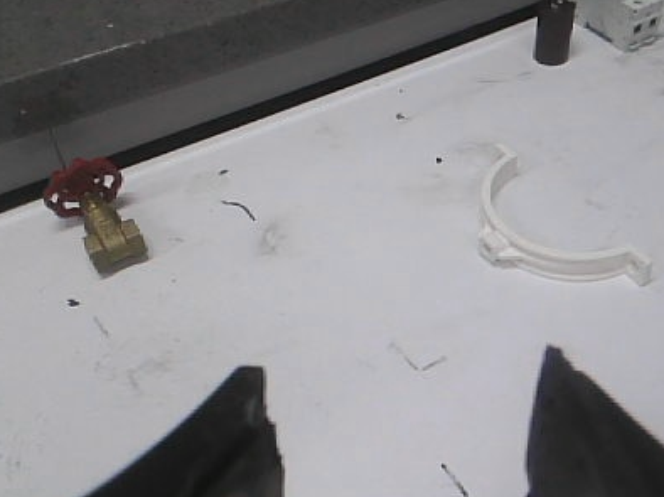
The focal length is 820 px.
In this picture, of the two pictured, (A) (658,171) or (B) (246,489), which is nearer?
(B) (246,489)

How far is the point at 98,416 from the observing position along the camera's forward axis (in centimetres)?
47.0

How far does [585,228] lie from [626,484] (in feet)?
1.583

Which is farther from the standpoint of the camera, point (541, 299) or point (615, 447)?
point (541, 299)

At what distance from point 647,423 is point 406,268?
17.6cm

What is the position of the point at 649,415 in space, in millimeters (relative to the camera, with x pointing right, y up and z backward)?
(172, -91, -437)

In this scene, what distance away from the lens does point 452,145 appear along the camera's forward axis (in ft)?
2.040

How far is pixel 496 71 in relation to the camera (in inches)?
27.10

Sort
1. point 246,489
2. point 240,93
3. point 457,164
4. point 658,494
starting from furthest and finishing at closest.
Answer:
point 240,93
point 457,164
point 246,489
point 658,494

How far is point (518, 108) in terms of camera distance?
64.9 centimetres

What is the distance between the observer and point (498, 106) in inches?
25.71

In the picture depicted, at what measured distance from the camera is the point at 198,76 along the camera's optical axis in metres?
0.611

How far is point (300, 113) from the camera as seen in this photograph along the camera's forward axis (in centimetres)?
66.3

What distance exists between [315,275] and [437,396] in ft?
0.399

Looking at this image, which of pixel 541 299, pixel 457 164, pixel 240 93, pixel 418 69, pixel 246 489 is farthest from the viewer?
pixel 418 69

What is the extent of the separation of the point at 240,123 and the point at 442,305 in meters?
0.246

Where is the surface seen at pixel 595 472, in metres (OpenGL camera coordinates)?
(0.030, -0.026, -0.093)

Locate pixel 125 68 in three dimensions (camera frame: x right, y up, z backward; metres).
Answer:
(-0.139, 0.123, -0.579)

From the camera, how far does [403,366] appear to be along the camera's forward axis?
476 millimetres

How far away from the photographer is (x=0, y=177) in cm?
59.4

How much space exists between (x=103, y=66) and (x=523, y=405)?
35.2cm

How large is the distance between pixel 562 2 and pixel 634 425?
62.4cm
